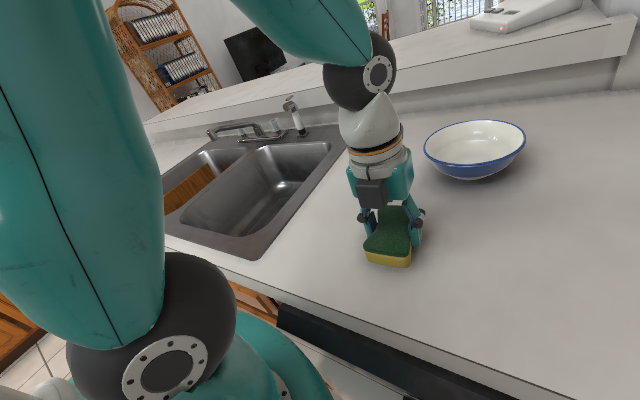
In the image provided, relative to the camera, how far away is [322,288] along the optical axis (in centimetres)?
37.6

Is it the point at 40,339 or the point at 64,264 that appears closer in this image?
the point at 64,264

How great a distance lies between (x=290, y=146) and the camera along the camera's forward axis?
2.818 feet

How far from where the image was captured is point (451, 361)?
0.275 metres

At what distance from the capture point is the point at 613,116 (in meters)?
0.452

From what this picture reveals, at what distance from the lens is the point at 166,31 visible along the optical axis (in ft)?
7.802

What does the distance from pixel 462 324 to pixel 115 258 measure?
0.319 meters

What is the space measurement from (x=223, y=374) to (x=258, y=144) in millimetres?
844

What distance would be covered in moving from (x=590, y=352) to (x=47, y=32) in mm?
436

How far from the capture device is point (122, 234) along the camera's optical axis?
0.448 feet

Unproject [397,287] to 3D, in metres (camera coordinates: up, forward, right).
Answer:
(-0.116, 0.339, 0.103)

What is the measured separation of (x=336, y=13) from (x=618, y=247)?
38.9 cm

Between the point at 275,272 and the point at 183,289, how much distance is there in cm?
26.5

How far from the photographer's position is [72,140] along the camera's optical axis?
122 millimetres

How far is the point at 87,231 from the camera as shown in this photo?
126mm

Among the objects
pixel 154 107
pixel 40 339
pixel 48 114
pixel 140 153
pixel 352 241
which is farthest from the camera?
pixel 154 107

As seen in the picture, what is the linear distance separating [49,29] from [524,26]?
793mm

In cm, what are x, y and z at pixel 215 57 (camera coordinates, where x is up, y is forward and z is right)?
(178.9, 321.5, -131.2)

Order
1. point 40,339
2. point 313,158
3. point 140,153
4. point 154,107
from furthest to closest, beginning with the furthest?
point 154,107 → point 40,339 → point 313,158 → point 140,153

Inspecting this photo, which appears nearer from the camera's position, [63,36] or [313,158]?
[63,36]

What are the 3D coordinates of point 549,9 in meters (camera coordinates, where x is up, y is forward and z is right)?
(0.407, 0.548, 0.491)

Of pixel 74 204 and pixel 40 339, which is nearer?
pixel 74 204

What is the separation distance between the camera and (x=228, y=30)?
3.334 m
